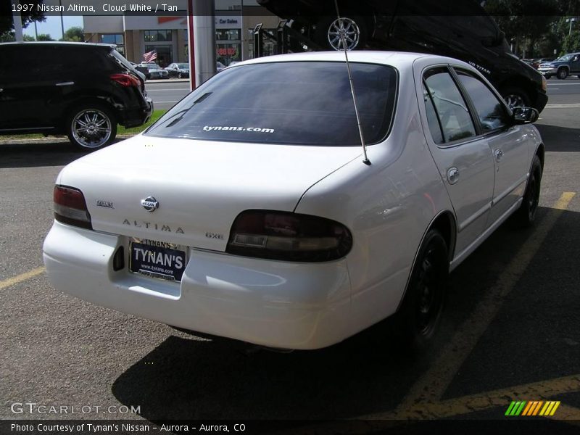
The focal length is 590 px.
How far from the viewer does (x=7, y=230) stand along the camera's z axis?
5.65 m

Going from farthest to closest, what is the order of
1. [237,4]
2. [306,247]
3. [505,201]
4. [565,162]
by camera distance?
[237,4] → [565,162] → [505,201] → [306,247]

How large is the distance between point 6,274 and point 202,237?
2.70m

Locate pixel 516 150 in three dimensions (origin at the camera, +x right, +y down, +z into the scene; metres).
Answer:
(1.81, -0.54, 4.68)

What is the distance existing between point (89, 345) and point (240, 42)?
58.7 m

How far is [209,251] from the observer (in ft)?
8.39

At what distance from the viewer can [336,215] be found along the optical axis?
2.43 m

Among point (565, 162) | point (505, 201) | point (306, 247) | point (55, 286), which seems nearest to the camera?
point (306, 247)

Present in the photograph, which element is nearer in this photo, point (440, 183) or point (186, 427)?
point (186, 427)

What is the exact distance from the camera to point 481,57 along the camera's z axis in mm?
11500

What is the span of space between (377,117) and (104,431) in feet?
6.68

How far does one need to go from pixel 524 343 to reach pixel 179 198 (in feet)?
7.23

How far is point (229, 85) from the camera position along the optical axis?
3697mm

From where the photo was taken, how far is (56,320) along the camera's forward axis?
373 cm

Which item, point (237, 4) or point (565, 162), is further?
point (237, 4)

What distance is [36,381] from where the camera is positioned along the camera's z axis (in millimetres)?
3037

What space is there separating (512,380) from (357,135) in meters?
1.50

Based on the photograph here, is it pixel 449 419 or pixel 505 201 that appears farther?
pixel 505 201

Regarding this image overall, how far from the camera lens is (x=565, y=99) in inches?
807

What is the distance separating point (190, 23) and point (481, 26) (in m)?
5.71

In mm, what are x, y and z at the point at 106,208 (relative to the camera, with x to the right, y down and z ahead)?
(-872, -43, 2781)

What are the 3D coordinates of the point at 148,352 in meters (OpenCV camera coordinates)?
(-0.81, 0.78, 3.38)

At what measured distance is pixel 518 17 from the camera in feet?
172
